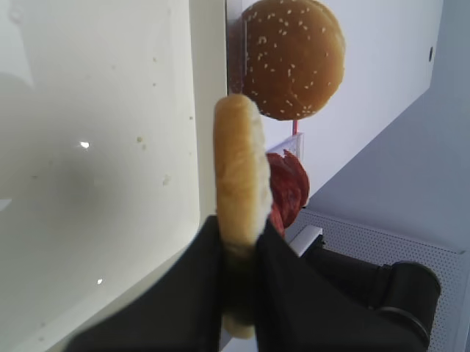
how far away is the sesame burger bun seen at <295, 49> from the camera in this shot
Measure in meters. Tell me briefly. Close to 0.25 m.
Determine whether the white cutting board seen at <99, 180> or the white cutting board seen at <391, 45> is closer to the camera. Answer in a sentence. The white cutting board seen at <99, 180> is nearer the lens.
